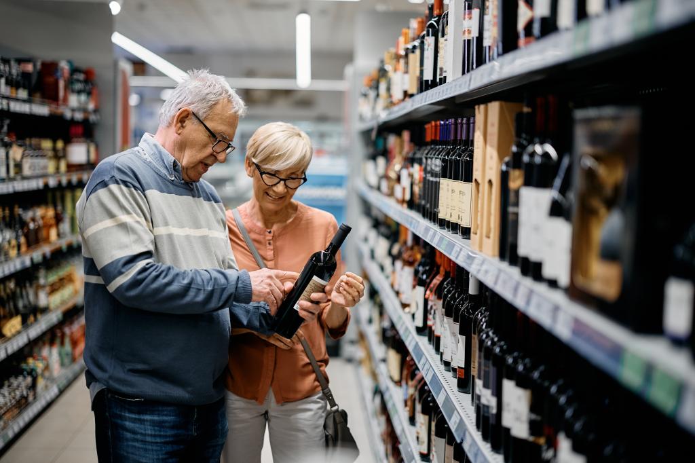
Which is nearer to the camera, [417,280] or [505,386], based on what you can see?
[505,386]

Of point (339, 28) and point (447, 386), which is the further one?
point (339, 28)

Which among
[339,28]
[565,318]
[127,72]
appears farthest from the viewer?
[339,28]

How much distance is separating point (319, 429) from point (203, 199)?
2.91 ft

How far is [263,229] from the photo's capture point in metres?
2.24

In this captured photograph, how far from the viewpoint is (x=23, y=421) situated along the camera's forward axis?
12.2ft

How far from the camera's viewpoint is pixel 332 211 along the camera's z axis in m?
6.99

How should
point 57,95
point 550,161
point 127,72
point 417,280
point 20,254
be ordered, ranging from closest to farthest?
point 550,161
point 417,280
point 20,254
point 57,95
point 127,72

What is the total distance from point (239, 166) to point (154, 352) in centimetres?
883

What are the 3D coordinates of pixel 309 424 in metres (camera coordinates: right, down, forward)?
(-0.13, 0.66, 2.15)

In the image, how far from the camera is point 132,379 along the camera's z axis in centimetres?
179

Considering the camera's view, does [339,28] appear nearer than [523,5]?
No

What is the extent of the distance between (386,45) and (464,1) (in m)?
3.77

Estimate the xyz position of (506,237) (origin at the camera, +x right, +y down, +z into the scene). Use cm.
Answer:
(36, 1, 142)

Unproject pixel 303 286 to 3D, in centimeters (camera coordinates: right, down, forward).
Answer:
(-14, 17, 195)

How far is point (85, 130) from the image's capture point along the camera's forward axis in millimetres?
5336

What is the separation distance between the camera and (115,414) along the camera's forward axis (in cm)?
184

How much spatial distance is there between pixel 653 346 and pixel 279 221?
159 centimetres

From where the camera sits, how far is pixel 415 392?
102 inches

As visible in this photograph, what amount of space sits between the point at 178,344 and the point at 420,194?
1216mm

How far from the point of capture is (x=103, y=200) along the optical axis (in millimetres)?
1688

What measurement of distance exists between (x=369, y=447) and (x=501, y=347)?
8.51 ft

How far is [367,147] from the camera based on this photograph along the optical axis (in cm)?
533
